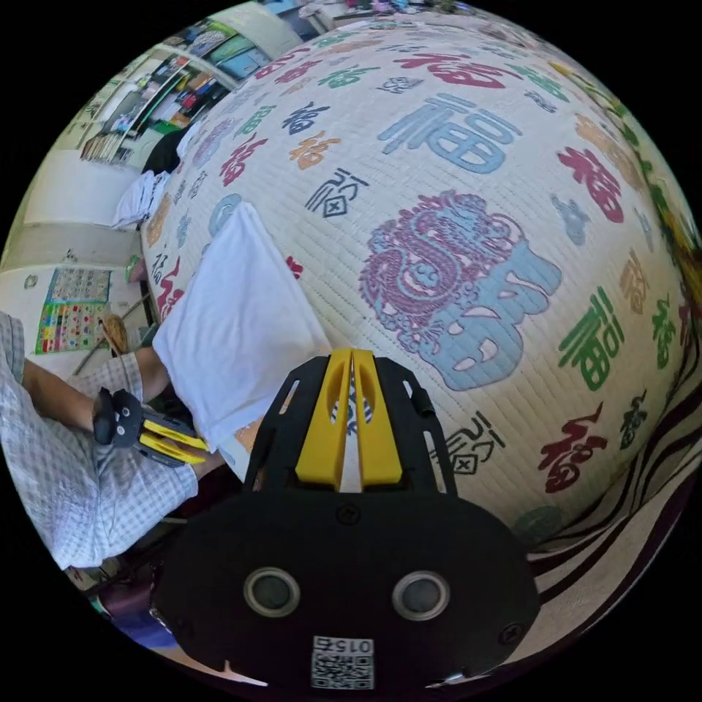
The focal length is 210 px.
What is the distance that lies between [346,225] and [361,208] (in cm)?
2.5

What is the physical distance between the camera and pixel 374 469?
60 mm

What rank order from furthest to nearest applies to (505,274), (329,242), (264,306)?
1. (264,306)
2. (329,242)
3. (505,274)

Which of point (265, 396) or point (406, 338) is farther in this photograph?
point (265, 396)

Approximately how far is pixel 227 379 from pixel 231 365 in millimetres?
26

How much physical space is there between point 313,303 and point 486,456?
0.840 ft

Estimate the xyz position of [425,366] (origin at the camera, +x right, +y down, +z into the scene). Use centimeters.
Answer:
(7.0, 1.0, 18.8)

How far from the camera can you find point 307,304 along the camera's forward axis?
22.0 cm

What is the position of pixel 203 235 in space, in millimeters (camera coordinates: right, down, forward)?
(-273, -221, 280)

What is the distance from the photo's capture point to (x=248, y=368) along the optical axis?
260 millimetres

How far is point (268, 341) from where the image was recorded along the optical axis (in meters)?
0.245

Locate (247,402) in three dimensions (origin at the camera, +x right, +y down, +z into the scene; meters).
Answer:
(-0.150, 0.067, 0.268)

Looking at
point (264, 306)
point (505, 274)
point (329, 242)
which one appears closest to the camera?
point (505, 274)

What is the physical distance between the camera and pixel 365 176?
0.578ft

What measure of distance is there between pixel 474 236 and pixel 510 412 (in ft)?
0.579

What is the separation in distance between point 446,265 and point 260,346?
0.232m

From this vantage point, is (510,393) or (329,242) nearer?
(510,393)

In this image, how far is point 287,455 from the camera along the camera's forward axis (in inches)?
2.50

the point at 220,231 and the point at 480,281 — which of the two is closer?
the point at 480,281

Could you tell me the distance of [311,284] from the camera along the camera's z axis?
215 mm

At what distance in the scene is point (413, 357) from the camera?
0.625ft

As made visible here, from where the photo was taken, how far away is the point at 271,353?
24.5 cm

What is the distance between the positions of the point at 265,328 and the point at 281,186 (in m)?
0.198
